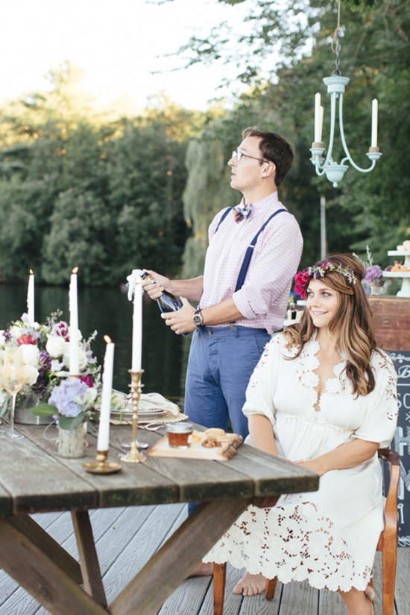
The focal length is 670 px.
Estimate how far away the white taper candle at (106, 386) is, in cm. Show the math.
Edge pixels: (109, 338), (102, 451)
Actual span ≈ 23.8 cm
Apparent span = √((109 - 102)² + (451 - 338)²) = 113 px
Distance = focal length × actual span / apparent span = 670 × 23.8 / 113 = 141.1 cm
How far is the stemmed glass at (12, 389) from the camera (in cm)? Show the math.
Edge pixels: (14, 347), (12, 438)
Actual span ≈ 21.9 cm
Apparent span = √((14 - 12)² + (438 - 347)²) = 91 px
Distance = focal length × actual span / apparent span = 670 × 21.9 / 91 = 161.2 cm
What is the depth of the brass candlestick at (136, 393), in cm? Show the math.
Edge pixels: (133, 370), (133, 462)
Actual span ≈ 20.7 cm
Apparent span = 462 - 370 = 92 px
Distance = focal length × actual span / apparent span = 670 × 20.7 / 92 = 150.8 cm
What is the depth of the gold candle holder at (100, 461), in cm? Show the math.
Edge pixels: (82, 466), (121, 466)
Actual span ≈ 8.1 cm
Apparent span = 121 - 82 = 39 px
Distance = focal length × actual span / apparent span = 670 × 8.1 / 39 = 139.2 cm
